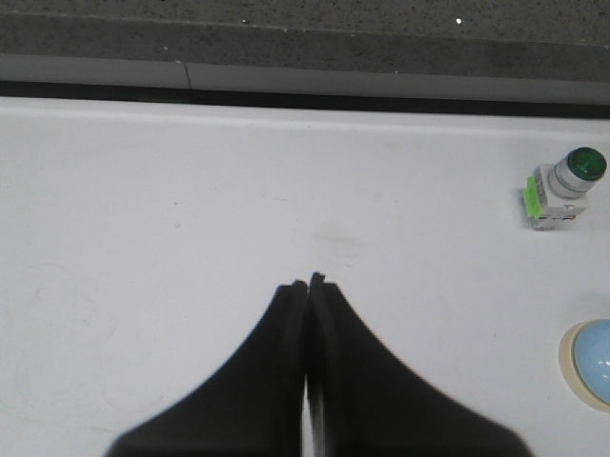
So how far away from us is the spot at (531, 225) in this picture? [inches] 15.1 in
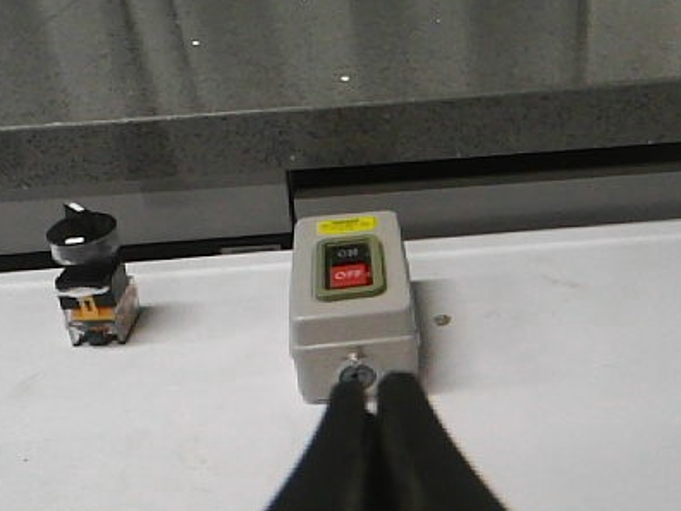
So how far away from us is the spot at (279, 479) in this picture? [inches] 14.4 in
